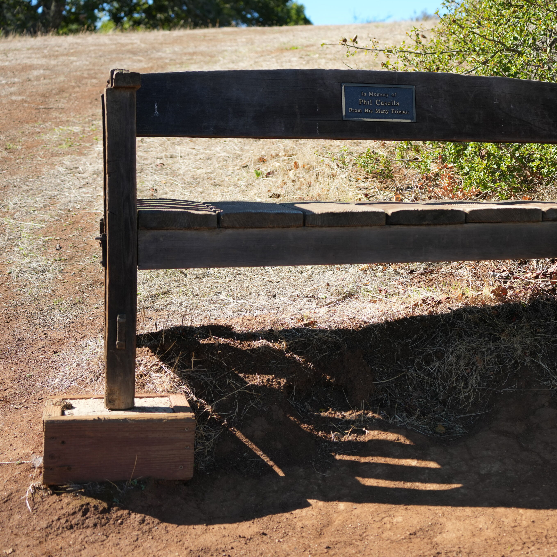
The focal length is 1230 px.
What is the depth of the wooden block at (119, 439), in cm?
277.3
